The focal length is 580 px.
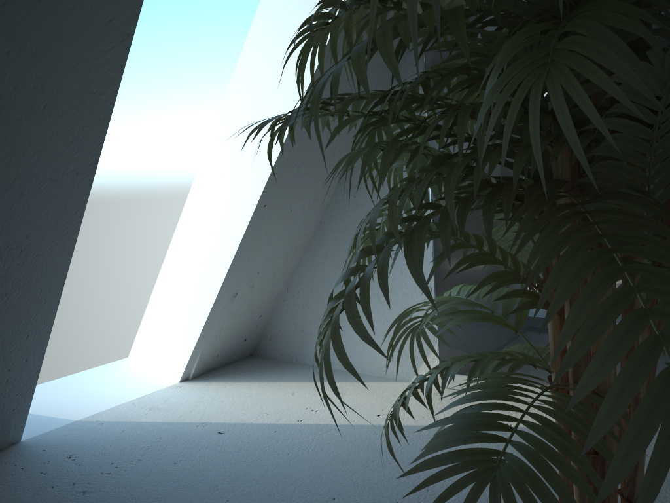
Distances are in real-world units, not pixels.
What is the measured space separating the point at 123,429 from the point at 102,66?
50.1 inches

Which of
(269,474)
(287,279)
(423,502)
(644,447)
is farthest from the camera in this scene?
(287,279)

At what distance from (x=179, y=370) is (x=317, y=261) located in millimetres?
750

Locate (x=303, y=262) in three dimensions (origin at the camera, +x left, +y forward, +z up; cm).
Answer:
(14, 257, -5)

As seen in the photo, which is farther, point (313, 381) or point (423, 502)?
point (313, 381)

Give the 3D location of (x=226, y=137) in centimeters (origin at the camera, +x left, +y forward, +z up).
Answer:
(40, 214, 42)

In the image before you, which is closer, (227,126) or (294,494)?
(294,494)

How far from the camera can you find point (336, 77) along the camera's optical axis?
1.67 ft

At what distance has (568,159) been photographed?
65 centimetres

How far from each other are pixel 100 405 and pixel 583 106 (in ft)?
7.34

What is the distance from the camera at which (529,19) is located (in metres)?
0.61

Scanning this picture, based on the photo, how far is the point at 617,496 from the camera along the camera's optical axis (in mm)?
737

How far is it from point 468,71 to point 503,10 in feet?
0.30

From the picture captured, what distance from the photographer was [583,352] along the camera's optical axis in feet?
1.46

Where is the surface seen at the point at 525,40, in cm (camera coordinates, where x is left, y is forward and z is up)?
(-17, 50, 18)

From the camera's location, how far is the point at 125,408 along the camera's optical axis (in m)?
2.23

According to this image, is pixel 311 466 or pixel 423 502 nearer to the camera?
pixel 423 502

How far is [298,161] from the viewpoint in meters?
2.10

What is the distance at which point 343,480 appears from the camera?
5.14 feet

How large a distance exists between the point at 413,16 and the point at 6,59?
108cm

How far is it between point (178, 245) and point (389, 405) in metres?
1.06

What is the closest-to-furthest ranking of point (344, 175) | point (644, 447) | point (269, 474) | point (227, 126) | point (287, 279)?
point (644, 447) → point (269, 474) → point (227, 126) → point (344, 175) → point (287, 279)

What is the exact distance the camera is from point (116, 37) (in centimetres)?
130
